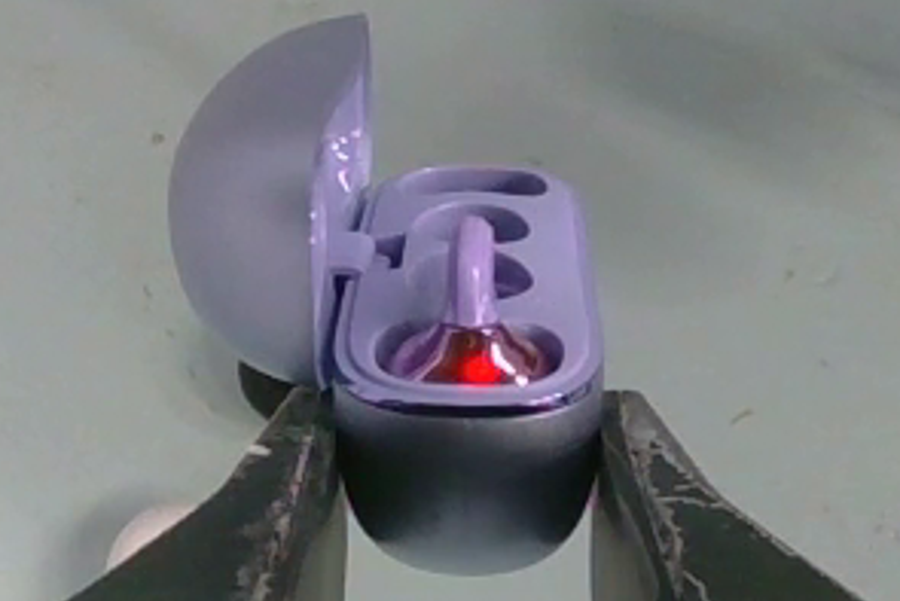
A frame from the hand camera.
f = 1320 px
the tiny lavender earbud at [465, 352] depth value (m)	0.125
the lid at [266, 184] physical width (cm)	1.9
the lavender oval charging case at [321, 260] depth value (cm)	12.6
